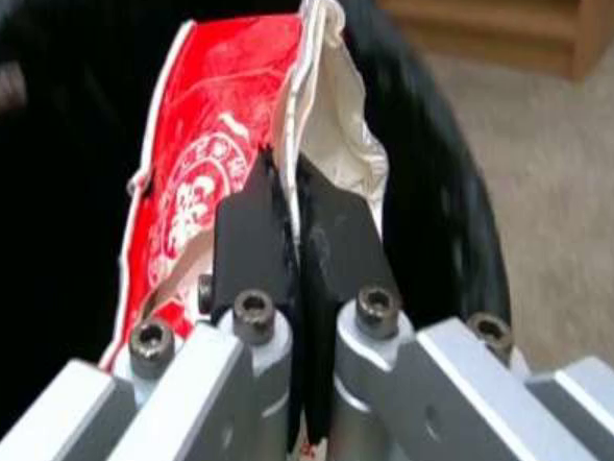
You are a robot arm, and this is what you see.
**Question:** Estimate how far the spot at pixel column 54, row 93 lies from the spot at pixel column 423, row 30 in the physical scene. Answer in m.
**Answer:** The vector from the spot at pixel column 423, row 30 to the spot at pixel column 54, row 93 has a length of 0.930 meters.

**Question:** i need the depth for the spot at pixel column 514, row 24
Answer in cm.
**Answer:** The spot at pixel column 514, row 24 sits 94.8 centimeters from the camera.

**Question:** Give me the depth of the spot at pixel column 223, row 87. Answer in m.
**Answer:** The camera is separated from the spot at pixel column 223, row 87 by 0.177 meters.

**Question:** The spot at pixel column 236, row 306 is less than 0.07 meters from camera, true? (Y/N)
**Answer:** N

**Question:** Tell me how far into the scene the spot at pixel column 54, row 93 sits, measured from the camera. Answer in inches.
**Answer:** Along the camera's viewing axis, the spot at pixel column 54, row 93 is 9.8 inches out.

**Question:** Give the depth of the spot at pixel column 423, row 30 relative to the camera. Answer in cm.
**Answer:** The camera is separated from the spot at pixel column 423, row 30 by 106.4 centimeters.

